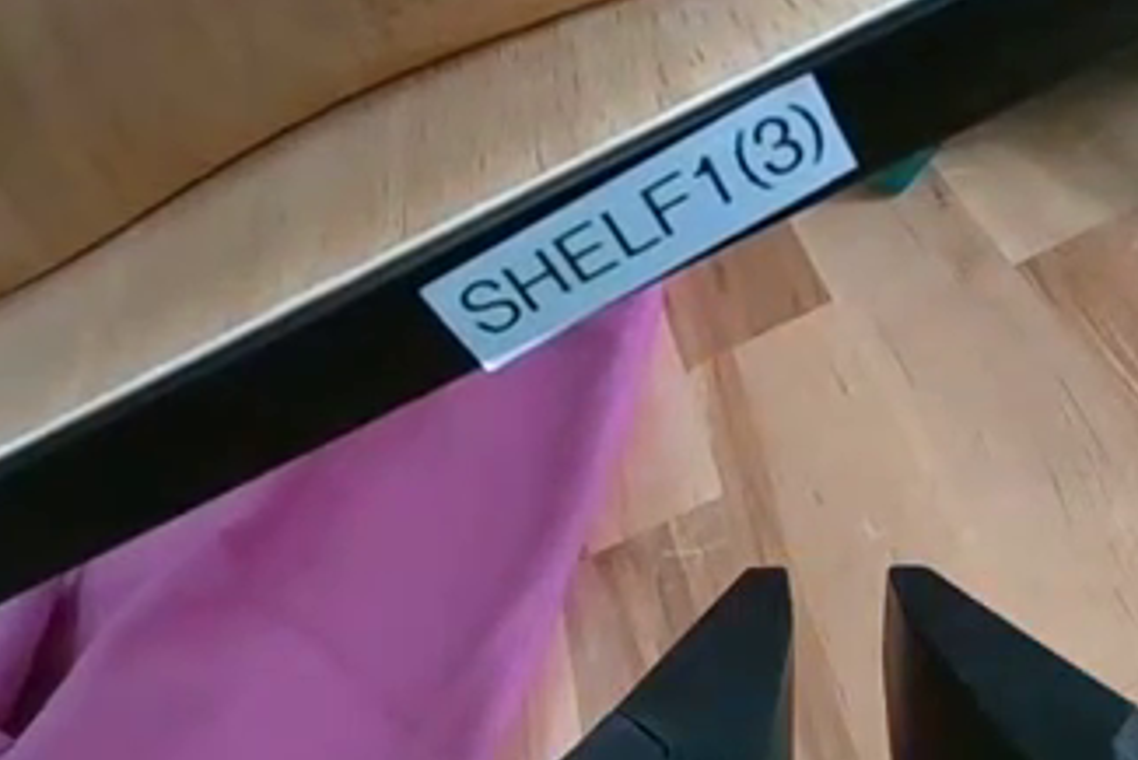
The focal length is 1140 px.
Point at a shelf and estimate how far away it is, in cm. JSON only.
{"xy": [176, 309], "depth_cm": 8.6}
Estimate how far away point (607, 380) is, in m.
0.30
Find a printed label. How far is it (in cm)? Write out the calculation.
Position in the image: (646, 215)
Opposite edges: (449, 332), (835, 118)
Span in pixels = √((835 - 449)² + (332 - 118)²) = 441 px
Real span ≈ 3.2 cm
Distance from the camera = focal length · real span / span in pixels = 1140 · 3.2 / 441 = 8.3 cm
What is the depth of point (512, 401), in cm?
29.5
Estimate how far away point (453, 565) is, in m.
0.26
